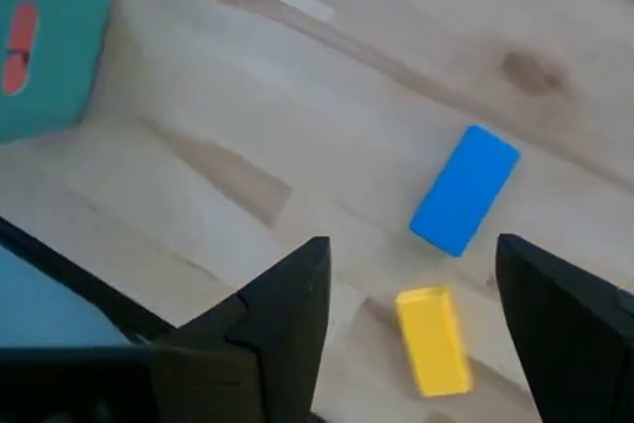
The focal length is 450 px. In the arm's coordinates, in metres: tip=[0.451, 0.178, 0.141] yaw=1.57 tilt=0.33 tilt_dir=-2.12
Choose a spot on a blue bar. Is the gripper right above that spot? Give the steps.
Blue bar: pixel (463, 190)
Where the gripper would land: (466, 167)
Offset right in the image ≈ -0.001 m
Offset up in the image ≈ -0.011 m
Image right, in the arm's axes = (cos(yaw), sin(yaw)) = (cos(1.57), sin(1.57)) = (0.001, 1.000)
Image up, in the arm's axes = (-sin(yaw), cos(yaw)) = (-1.000, 0.001)
Move = offset right × image right + offset up × image up = -0.001 × (0.001, 1.000) + (-0.011) × (-1.000, 0.001) = (0.011, -0.001) m
New position = tip + move = (0.451, 0.178) + (0.011, -0.001) = (0.462, 0.177) m
Distance to move = √(0.011² + (-0.001)²) = 0.011 m
Lined up (within 0.02 m)? 0.011 < 0.02, so yes
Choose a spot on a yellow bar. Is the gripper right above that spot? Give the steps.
Yellow bar: pixel (432, 339)
Where the gripper would land: (466, 167)
Offset right in the image ≈ -0.014 m
Offset up in the image ≈ -0.099 m
Image right, in the arm's axes = (cos(yaw), sin(yaw)) = (cos(1.57), sin(1.57)) = (0.001, 1.000)
Image up, in the arm's axes = (-sin(yaw), cos(yaw)) = (-1.000, 0.001)
Move = offset right × image right + offset up × image up = -0.014 × (0.001, 1.000) + (-0.099) × (-1.000, 0.001) = (0.099, -0.014) m
New position = tip + move = (0.451, 0.178) + (0.099, -0.014) = (0.550, 0.164) m
Distance to move = √(0.099² + (-0.014)²) = 0.100 m
Lined up (within 0.02 m)? 0.100 ≥ 0.02, so no
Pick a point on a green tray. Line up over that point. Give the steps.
Green tray: pixel (11, 52)
Where the gripper would land: (466, 167)
Offset right in the image ≈ -0.218 m
Offset up in the image ≈ 0.058 m
Image right, in the arm's axes = (cos(yaw), sin(yaw)) = (cos(1.57), sin(1.57)) = (0.001, 1.000)
Image up, in the arm's axes = (-sin(yaw), cos(yaw)) = (-1.000, 0.001)
Move = offset right × image right + offset up × image up = -0.218 × (0.001, 1.000) + 0.058 × (-1.000, 0.001) = (-0.058, -0.218) m
New position = tip + move = (0.451, 0.178) + (-0.058, -0.218) = (0.393, -0.040) m
Distance to move = √((-0.058)² + (-0.218)²) = 0.226 m
Lined up already (within 0.02 m)? 0.226 ≥ 0.02, so no
